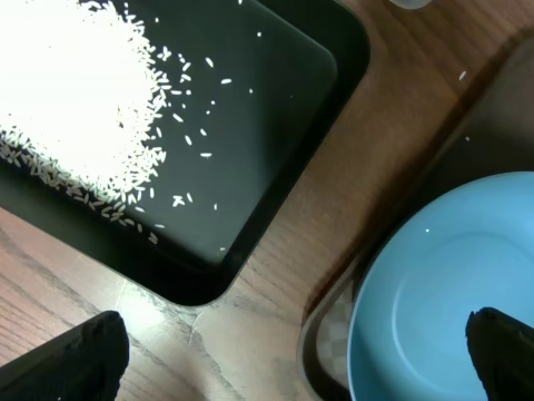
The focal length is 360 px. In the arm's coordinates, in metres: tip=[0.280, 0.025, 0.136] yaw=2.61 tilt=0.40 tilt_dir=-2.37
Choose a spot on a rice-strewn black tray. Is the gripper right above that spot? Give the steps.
Rice-strewn black tray: pixel (298, 61)
Going straight down, the gripper lands at: (269, 237)
Gap right in the image: about 0.017 m
Gap up in the image: about 0.112 m
Image right, in the arm's axes = (cos(yaw), sin(yaw)) = (cos(2.61), sin(2.61)) = (-0.862, 0.507)
Image up, in the arm's axes = (-sin(yaw), cos(yaw)) = (-0.507, -0.862)
Move = gap right * image right + gap up * image up = 0.017 * (-0.862, 0.507) + 0.112 * (-0.507, -0.862) = (-0.071, -0.088) m
New position = tip + move = (0.280, 0.025) + (-0.071, -0.088) = (0.209, -0.063) m
Length of the move = sqrt((-0.071)^2 + (-0.088)^2) = 0.113 m
Lined up (within 0.02 m)? 0.113 >= 0.02, so no
